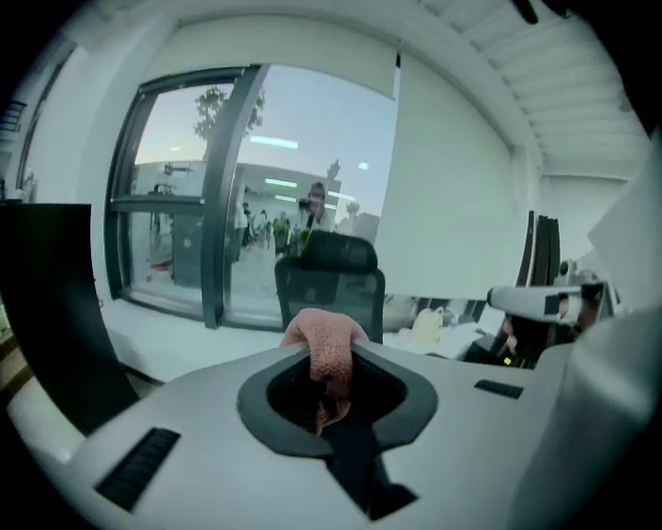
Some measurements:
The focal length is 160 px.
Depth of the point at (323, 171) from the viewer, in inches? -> Close to 31.4 in.
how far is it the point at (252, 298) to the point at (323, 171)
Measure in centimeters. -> Roughly 88.2 cm in a straight line.
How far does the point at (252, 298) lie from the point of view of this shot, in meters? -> About 0.933 m.
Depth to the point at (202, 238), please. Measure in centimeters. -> 67.1 cm, roughly.
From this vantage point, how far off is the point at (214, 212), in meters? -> 0.664 m, roughly.
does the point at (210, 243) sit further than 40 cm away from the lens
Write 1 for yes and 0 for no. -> 1
